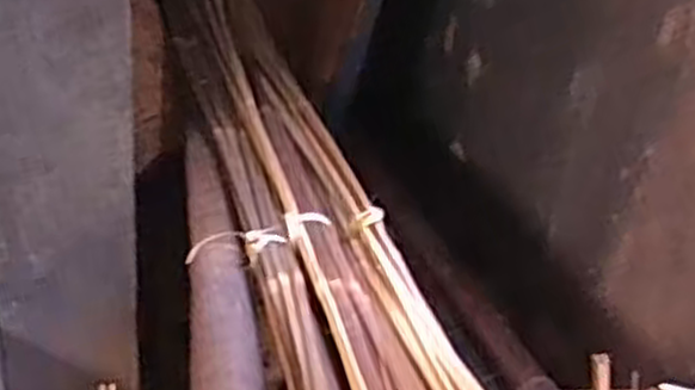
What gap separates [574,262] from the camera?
1497mm

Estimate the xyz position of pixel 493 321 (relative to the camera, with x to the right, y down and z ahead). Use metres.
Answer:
(0.239, 0.209, 1.559)

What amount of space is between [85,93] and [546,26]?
2.380 ft

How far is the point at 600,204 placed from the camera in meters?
1.433

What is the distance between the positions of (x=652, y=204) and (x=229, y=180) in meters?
0.578

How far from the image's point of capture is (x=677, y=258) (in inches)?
50.11

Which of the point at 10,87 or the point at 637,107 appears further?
the point at 637,107

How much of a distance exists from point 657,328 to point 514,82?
0.512 meters

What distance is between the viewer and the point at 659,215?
130.7cm

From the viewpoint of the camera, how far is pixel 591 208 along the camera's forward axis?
4.775 feet

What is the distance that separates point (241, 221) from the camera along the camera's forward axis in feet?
3.830

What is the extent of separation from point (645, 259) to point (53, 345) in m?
0.863

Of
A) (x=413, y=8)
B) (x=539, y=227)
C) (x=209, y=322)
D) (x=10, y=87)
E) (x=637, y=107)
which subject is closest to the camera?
(x=209, y=322)

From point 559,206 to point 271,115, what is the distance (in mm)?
490

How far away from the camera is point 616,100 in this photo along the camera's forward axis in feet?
4.519

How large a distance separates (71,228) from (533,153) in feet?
2.479

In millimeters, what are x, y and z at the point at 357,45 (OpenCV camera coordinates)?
(17, -264, 1705)

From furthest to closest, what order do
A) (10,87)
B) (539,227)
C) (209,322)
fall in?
(539,227) → (10,87) → (209,322)

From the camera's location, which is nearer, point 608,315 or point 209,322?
point 209,322

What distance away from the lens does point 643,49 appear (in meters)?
1.309

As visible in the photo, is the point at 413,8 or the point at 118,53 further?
the point at 413,8

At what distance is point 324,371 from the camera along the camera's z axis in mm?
889

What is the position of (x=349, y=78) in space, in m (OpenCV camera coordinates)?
(0.003, -0.212, 1.747)
